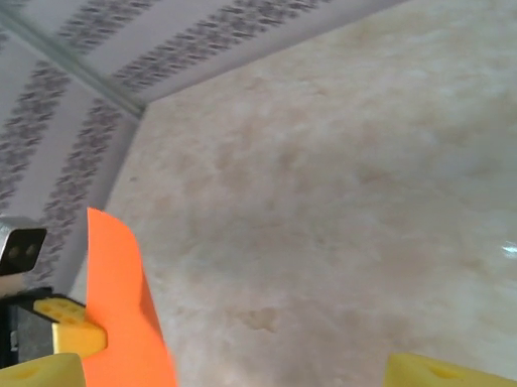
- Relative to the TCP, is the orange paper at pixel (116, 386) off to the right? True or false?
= False
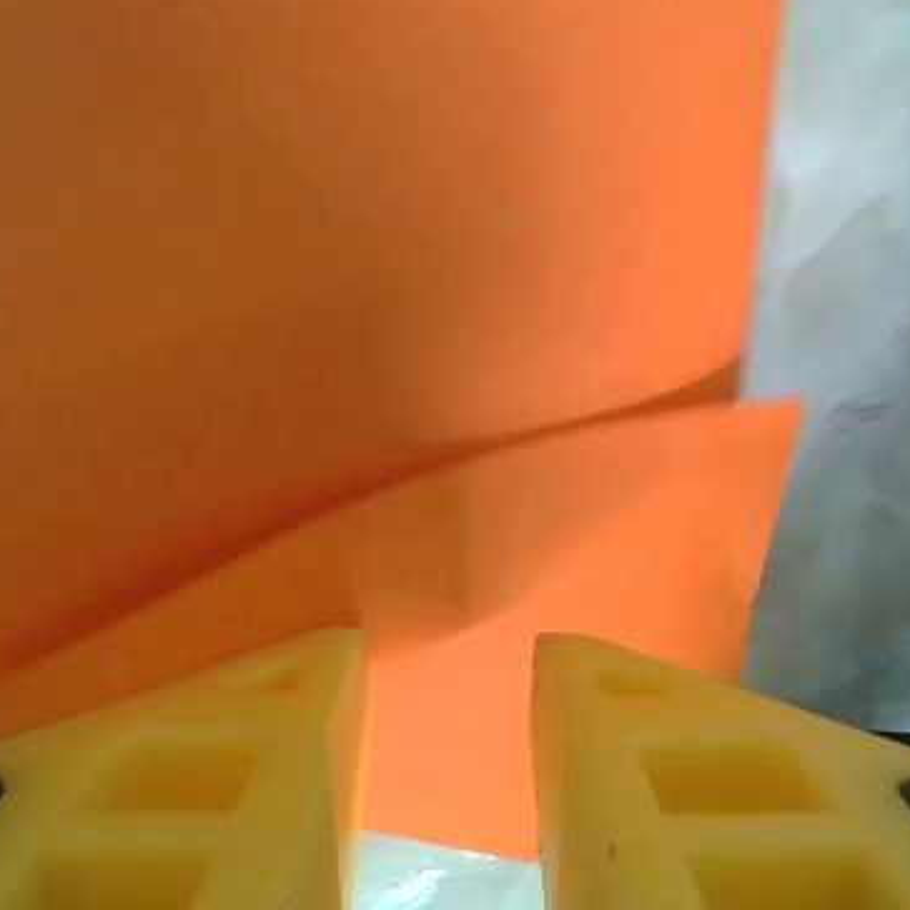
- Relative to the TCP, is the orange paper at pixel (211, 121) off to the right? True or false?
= False
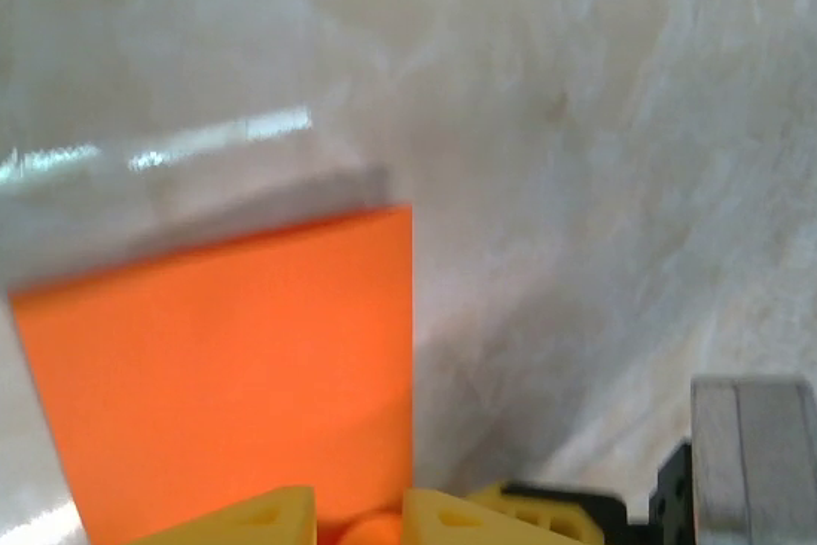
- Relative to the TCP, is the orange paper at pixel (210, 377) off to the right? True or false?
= False
